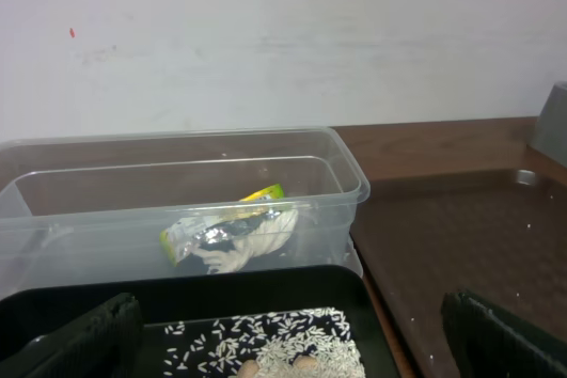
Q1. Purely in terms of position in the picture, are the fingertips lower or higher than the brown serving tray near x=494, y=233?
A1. lower

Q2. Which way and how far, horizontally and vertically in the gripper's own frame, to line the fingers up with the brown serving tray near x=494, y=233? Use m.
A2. right by 0.220 and down by 0.136

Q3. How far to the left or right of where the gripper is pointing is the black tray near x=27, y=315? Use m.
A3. left by 0.189

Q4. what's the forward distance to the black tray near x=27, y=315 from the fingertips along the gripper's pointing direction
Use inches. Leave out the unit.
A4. 4.3

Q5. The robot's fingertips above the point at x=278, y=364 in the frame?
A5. yes

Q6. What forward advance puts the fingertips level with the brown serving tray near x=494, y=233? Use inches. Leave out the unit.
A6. 9.5

